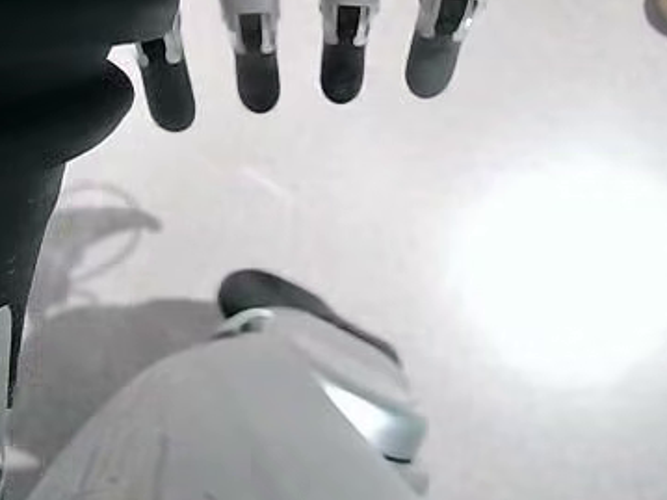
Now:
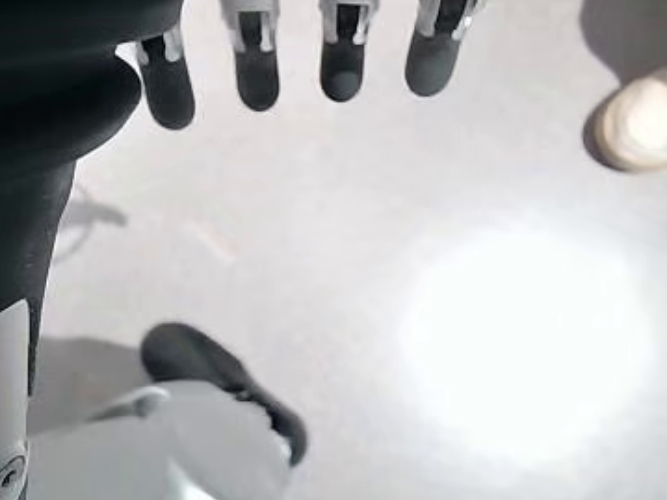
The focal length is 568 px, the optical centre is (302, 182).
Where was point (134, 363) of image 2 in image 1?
[214, 314]
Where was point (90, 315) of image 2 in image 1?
[160, 275]
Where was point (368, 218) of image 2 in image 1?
[427, 134]
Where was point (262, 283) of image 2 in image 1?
[328, 217]
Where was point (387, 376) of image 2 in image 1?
[471, 290]
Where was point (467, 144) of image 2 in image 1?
[520, 39]
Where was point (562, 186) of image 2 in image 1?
[629, 67]
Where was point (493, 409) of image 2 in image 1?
[586, 308]
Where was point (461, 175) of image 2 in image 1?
[519, 74]
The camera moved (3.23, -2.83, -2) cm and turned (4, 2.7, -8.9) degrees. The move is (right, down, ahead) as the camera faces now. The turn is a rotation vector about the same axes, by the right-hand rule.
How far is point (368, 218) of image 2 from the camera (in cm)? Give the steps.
Match in image 1: (427, 134)
Lens distortion: small
Corrected for the turn = (427, 134) rotated by (-4, -2.7, 8.9) degrees = (402, 191)
Disparity in x = 402 - 368 = 34 px
Pixels from centre = 402 - 302 = 100 px
Depth = (focal length × move right - pixels from centre × move ahead) / disparity = (568 × 3.23 - 100 × (-2)) / 34 = (1834.64 - (-200)) / 34 = 2034.64 / 34 = 59.8 cm
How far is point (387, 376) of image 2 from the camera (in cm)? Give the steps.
Match in image 1: (471, 290)
Lens distortion: small
Corrected for the turn = (471, 290) rotated by (-4, -2.7, 8.9) degrees = (423, 353)
Disparity in x = 423 - 387 = 36 px
Pixels from centre = 423 - 302 = 121 px
Depth = (focal length × move right - pixels from centre × move ahead) / disparity = (568 × 3.23 - 121 × (-2)) / 36 = (1834.64 - (-242)) / 36 = 2076.64 / 36 = 57.7 cm
